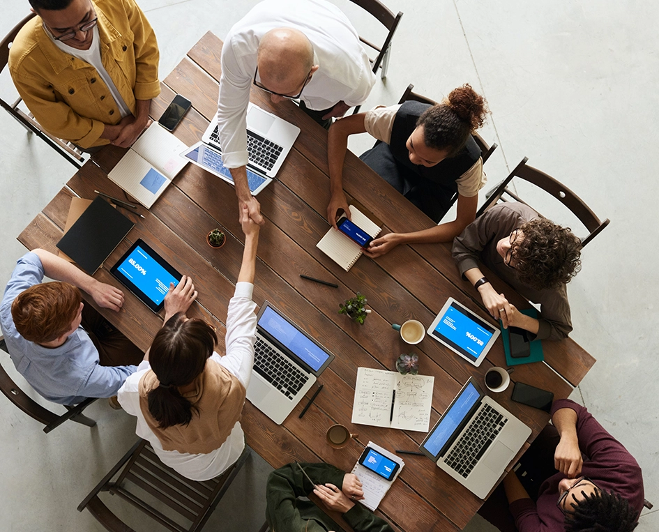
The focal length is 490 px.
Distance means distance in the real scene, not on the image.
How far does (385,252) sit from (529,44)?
7.40 ft

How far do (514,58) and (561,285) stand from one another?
2.11 meters

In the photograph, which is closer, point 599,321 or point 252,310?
point 252,310

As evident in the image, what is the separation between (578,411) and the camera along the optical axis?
6.84ft

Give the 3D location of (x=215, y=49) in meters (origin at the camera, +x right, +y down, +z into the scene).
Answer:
(-0.53, -1.01, 2.29)

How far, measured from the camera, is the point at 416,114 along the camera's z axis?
2111mm

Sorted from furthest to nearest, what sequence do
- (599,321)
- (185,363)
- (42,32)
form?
(599,321)
(42,32)
(185,363)

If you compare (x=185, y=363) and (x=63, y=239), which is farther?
(x=63, y=239)

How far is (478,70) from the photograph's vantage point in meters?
3.39

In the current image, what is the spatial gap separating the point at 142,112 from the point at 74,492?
2.11 meters

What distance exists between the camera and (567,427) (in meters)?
2.05

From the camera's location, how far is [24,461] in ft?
9.06

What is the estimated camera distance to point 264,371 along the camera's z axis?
206cm

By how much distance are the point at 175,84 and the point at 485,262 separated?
5.41ft

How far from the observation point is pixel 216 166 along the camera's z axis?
2199 millimetres

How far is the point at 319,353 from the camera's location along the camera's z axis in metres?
2.09

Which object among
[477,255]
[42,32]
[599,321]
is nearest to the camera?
[42,32]

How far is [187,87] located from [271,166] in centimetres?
54

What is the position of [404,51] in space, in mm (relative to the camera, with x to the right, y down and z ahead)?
(518, -1485, 3402)

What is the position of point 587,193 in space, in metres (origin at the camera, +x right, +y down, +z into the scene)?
(1.71, -0.48, 3.24)

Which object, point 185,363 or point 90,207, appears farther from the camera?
point 90,207

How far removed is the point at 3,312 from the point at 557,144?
3.30 meters

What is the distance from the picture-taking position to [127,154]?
7.23 ft
